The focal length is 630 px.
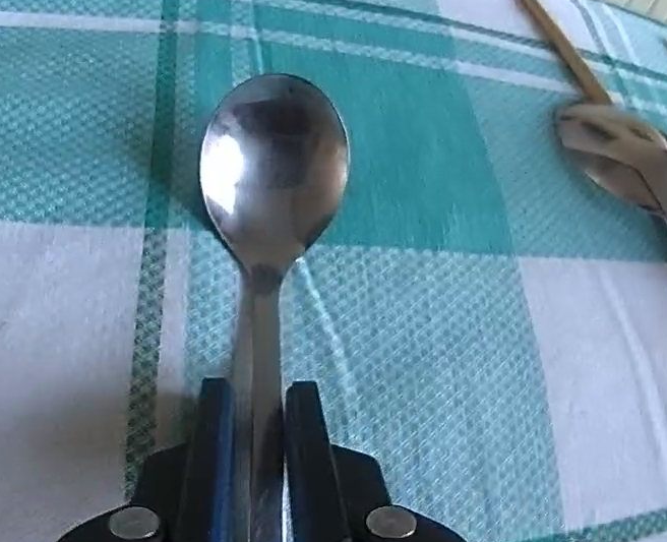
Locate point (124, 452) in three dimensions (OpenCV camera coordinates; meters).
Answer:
(-0.041, 0.037, 0.117)

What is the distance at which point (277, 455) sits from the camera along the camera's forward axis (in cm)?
11.8

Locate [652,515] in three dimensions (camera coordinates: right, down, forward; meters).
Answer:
(0.086, 0.064, 0.143)

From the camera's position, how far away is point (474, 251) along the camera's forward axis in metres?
0.17

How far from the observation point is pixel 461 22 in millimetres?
217

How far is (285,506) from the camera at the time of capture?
11.4 cm

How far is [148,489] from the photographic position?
0.09m

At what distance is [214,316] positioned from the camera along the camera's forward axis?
13.6 centimetres

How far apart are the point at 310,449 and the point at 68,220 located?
0.268ft

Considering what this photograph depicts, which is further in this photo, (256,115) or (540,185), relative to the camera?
(540,185)

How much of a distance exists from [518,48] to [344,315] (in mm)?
137

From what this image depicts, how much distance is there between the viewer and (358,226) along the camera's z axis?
0.522 feet

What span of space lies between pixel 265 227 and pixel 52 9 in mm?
101

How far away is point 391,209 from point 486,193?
1.28 inches

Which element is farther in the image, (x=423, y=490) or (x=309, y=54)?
(x=309, y=54)

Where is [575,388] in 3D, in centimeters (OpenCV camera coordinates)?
(6.4, 3.1, 15.4)

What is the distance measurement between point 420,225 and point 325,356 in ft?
0.15

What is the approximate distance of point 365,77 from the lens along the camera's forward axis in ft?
0.61

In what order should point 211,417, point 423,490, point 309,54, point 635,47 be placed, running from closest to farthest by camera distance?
point 211,417
point 423,490
point 309,54
point 635,47

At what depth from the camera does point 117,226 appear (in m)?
0.14

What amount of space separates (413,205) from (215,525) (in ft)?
0.36

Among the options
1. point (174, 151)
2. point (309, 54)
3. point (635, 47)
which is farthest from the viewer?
point (635, 47)

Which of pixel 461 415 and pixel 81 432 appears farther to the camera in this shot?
pixel 461 415
